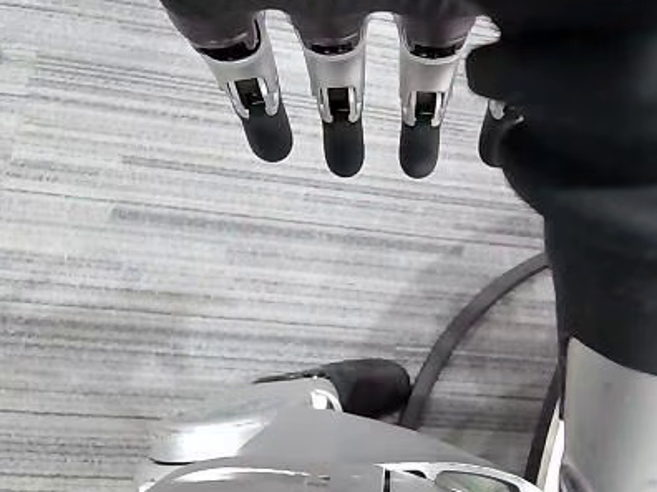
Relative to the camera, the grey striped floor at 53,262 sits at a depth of 585 mm.
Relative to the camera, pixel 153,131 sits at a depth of 630 mm.
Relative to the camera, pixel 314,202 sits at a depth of 616 mm.
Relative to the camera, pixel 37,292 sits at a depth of 576 mm.
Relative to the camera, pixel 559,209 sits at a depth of 59 mm.
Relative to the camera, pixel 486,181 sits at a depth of 638 mm.
